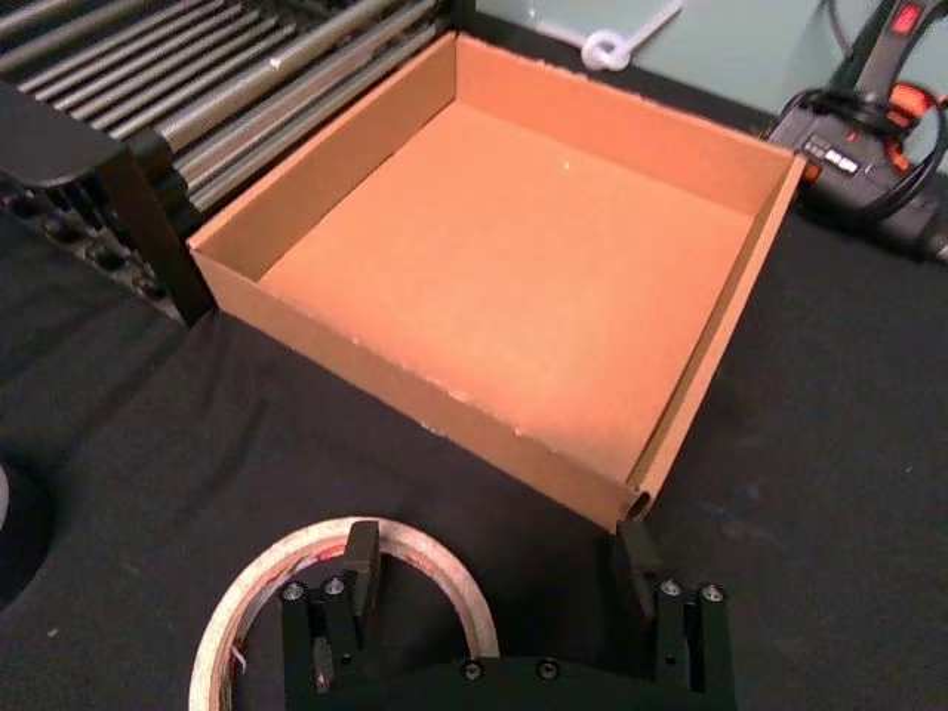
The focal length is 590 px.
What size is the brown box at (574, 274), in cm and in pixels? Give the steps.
True span ≈ 20.1 cm
Edge pixels: (315, 136), (722, 353)
Apparent span = √((722 − 315)² + (353 − 136)²) = 461 px
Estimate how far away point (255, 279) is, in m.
0.268
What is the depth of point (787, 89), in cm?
34.4
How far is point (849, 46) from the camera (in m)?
0.309
